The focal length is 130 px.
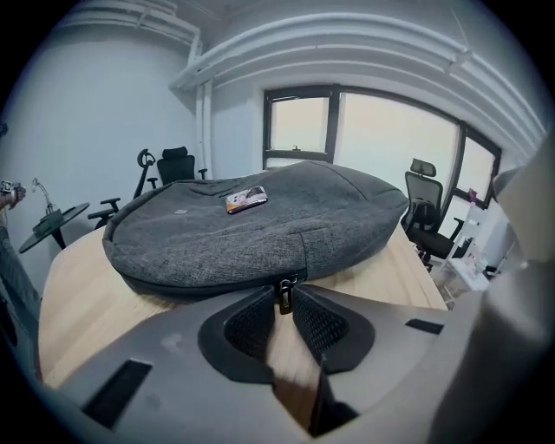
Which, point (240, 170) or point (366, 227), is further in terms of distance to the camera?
point (240, 170)

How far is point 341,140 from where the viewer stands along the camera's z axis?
1.295m

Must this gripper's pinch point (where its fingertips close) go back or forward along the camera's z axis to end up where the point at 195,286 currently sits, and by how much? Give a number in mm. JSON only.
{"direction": "back", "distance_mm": 24}

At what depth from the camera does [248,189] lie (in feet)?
0.745

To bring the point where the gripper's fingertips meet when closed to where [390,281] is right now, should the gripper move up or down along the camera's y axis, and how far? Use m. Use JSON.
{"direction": "down", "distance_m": 0.020}

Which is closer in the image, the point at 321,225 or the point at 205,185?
the point at 321,225

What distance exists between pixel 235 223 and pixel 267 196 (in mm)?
78

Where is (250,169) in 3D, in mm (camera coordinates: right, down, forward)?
(-372, -673, 1586)

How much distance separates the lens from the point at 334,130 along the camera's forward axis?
1.233m

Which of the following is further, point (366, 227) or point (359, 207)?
point (359, 207)

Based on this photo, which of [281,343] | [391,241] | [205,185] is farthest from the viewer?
[205,185]

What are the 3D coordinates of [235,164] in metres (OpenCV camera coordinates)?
(-0.589, -0.778, 1.628)

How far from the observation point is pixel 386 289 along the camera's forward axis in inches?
4.57

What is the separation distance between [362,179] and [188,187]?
1.153 feet

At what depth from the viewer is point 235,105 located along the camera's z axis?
127.0 cm

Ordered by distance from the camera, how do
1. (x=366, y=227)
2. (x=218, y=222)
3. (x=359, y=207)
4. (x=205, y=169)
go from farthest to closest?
(x=205, y=169) → (x=218, y=222) → (x=359, y=207) → (x=366, y=227)

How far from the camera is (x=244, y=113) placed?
128.2 centimetres

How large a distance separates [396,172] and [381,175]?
0.196 metres

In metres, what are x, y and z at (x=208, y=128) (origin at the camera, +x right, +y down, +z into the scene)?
(-0.939, -1.241, 1.397)

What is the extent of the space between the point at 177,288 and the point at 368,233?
0.564 ft

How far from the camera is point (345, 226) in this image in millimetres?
112

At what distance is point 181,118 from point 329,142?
202.9cm

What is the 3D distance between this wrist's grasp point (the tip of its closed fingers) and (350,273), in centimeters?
8.4

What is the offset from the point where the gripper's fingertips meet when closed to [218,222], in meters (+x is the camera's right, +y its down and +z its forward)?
(-0.090, -0.053, 0.060)

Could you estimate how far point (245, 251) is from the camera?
97mm

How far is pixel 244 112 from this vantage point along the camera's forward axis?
1281mm

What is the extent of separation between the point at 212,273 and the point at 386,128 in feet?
6.135
